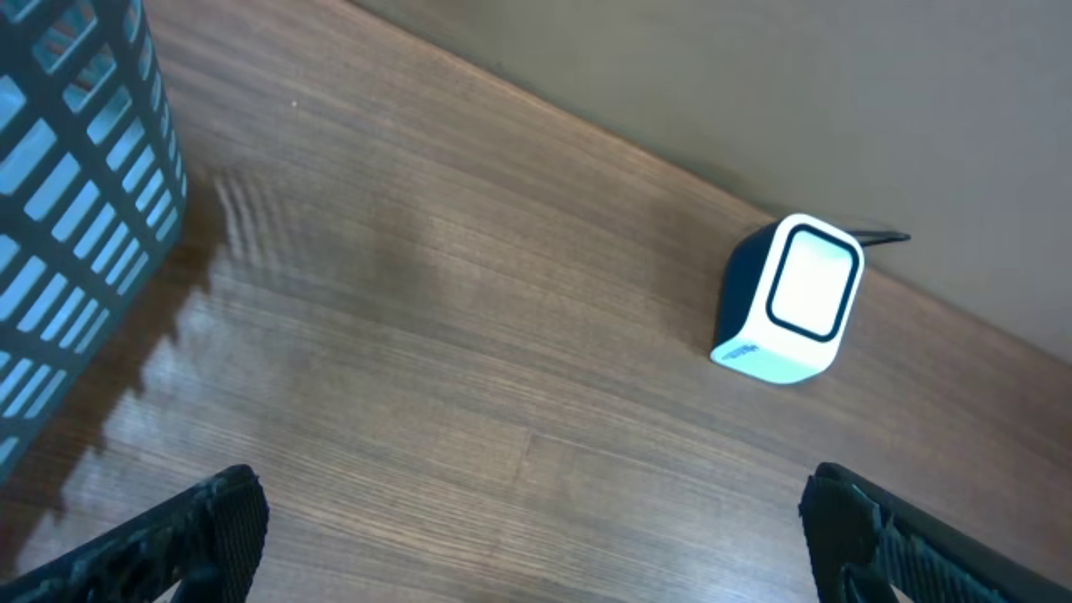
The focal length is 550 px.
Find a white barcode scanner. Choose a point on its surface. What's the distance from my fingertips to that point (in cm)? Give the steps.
Where the fingertips would meet: at (532, 495), depth ≈ 9.5 cm
White barcode scanner: at (794, 270), depth ≈ 42.6 cm
Ahead = object depth − fingertip depth = 42.6 − 9.5 = 33.1 cm
Right of the fingertips ≈ 20.3 cm
Down from the fingertips ≈ -6.0 cm
Total distance = √(ahead² + right² + down²) = √(33.1² + 20.3² + (-6.0)²) = 39.3 cm
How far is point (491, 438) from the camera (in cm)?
39.3
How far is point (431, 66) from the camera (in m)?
0.465
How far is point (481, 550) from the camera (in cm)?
36.9
